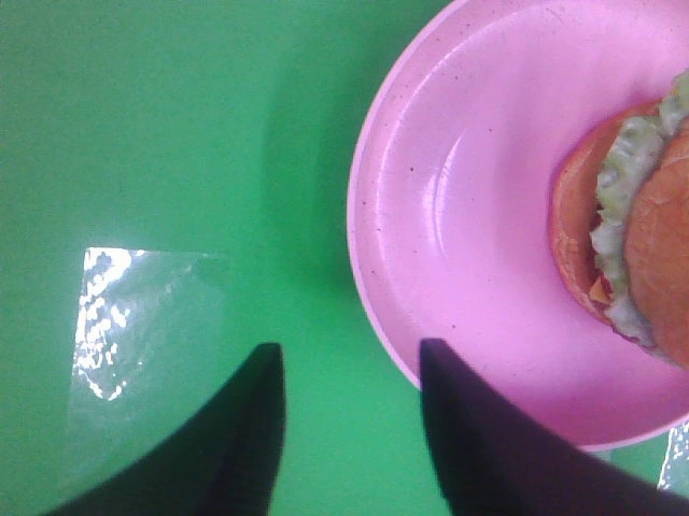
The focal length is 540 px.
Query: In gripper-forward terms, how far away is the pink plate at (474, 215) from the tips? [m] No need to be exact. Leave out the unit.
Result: 0.12
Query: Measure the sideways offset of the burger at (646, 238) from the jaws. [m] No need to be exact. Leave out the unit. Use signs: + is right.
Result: 0.11
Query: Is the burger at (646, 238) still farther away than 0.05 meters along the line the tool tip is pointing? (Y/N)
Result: Y.
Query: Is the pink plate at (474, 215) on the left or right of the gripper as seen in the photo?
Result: right
